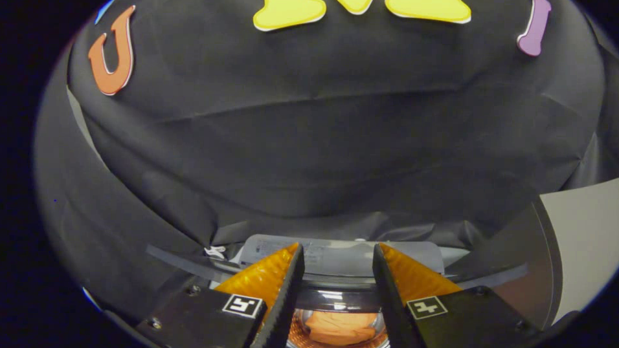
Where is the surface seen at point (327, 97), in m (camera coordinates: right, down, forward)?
(0.026, -0.136, 0.307)

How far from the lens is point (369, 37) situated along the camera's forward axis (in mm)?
219

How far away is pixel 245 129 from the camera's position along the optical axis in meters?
0.358

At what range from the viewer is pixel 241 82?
30.0cm

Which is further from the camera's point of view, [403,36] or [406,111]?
[406,111]

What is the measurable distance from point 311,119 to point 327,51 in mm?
130

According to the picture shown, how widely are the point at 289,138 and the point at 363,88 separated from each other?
0.158 m

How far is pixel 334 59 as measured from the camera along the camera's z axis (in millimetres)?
258

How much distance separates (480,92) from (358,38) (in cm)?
24.9

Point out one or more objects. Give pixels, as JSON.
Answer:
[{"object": "pale panel", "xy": [588, 240]}, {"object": "thin grey strip", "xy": [177, 257]}]

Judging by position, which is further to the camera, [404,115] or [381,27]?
[404,115]

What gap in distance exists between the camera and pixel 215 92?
1.038 feet

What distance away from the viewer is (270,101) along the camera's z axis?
12.62 inches

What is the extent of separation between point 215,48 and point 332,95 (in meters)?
0.218

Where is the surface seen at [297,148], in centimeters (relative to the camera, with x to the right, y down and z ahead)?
(-2.2, -5.2, 36.9)

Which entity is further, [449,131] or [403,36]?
[449,131]

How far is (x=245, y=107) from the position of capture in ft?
1.085

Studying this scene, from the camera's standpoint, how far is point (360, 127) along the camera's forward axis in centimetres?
32.9
